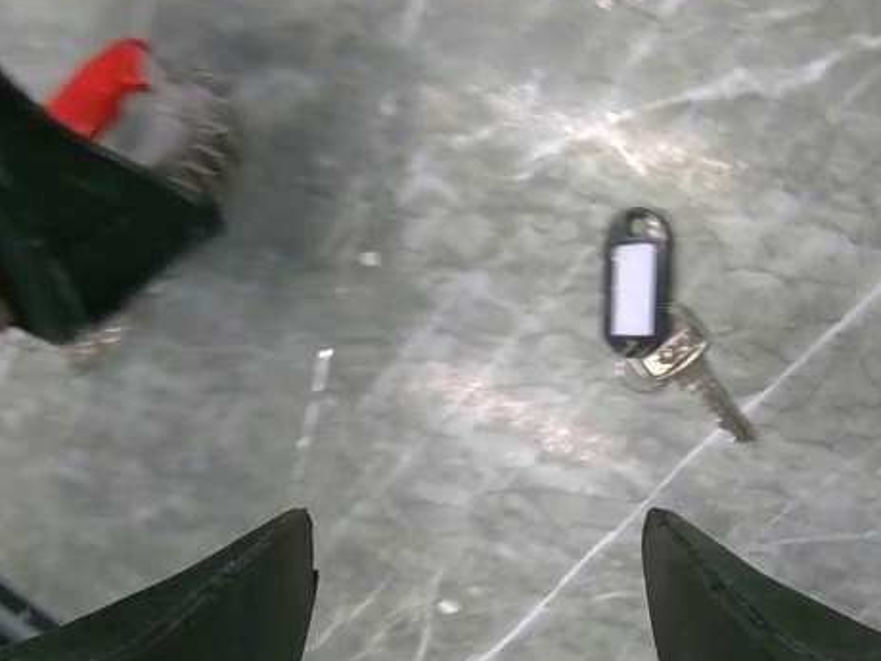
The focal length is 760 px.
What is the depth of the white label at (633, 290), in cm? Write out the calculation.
Physical size ~ 3.1 cm
Opposite edges: (631, 337), (637, 243)
Size in pixels = sqrt((637 - 631)**2 + (337 - 243)**2) = 94 px
Depth = focal length * physical size / size in pixels = 760 * 3.1 / 94 = 25.1 cm
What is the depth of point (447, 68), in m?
0.266
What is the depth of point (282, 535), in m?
0.129
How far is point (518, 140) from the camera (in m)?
0.260
